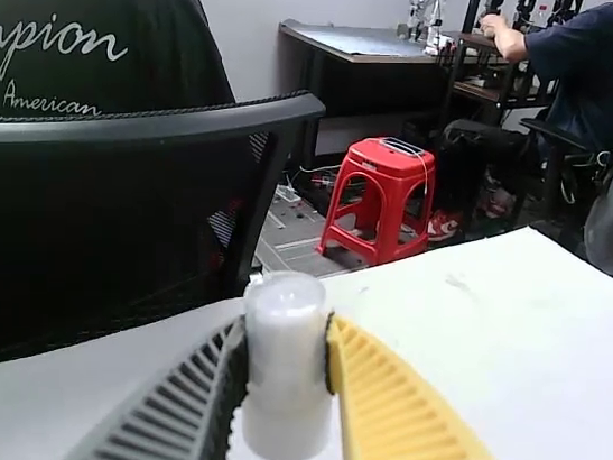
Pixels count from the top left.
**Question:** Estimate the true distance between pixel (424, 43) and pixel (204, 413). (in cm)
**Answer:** 229.5

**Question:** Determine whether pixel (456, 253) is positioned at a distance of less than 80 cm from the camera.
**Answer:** Yes

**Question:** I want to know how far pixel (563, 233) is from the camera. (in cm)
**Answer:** 150.0

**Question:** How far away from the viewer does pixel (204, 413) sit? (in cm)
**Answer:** 9.0

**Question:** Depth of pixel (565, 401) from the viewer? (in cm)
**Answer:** 41.1

